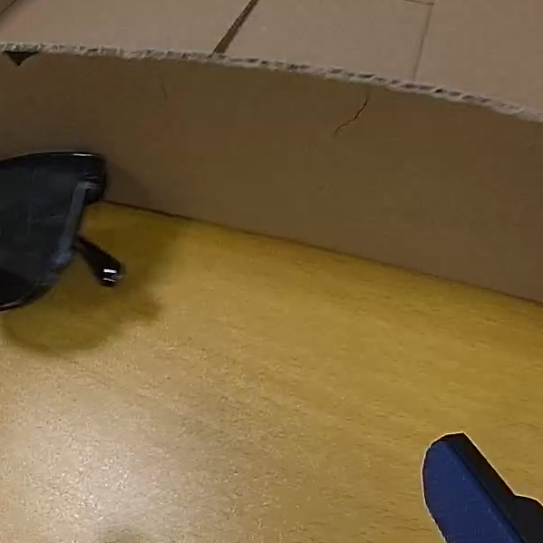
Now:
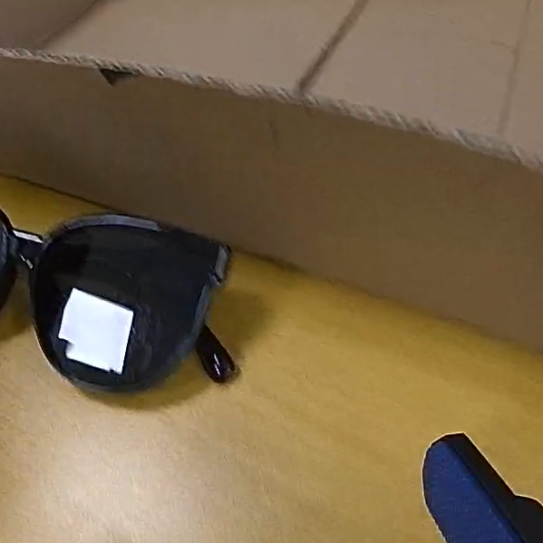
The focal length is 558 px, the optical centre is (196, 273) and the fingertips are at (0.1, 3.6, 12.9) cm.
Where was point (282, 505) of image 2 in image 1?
[249, 465]
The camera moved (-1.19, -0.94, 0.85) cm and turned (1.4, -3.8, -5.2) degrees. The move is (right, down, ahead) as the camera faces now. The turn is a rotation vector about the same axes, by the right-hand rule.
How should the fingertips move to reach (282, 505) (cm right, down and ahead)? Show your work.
In image 1: (249, 465)
Lens distortion: too large to triangulate
Estimated depth ≈ 14.2 cm
Right of the camera ≈ 2.4 cm
Down from the camera ≈ 6.3 cm
Offset = (right, down, depth) - fingertips = (2.4, 6.3, 14.2) - (0.1, 3.6, 12.9) = (2.3, 2.7, 1.3) cm
Between the fingers? no
